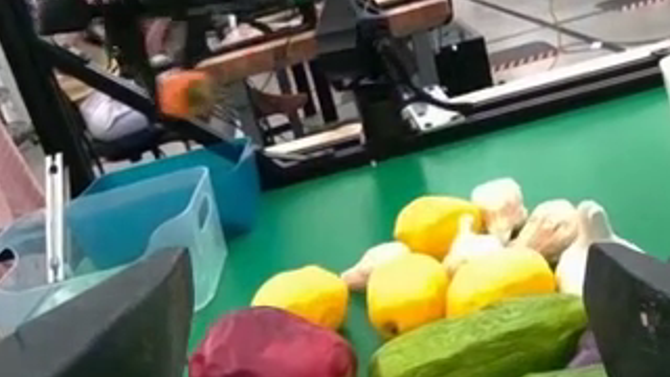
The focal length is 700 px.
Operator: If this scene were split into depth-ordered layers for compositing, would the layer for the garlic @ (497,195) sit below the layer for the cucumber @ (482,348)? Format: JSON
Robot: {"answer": "yes"}
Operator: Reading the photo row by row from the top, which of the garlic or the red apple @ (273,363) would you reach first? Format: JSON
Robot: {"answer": "the garlic"}
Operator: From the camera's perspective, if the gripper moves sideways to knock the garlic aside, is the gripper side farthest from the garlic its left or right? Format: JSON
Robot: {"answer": "left"}
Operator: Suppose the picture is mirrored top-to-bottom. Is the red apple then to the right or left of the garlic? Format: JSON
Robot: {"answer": "left"}
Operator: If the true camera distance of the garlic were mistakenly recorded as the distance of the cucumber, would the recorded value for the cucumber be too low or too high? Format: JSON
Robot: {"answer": "too high"}
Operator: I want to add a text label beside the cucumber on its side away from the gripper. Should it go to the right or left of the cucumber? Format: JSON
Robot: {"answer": "right"}
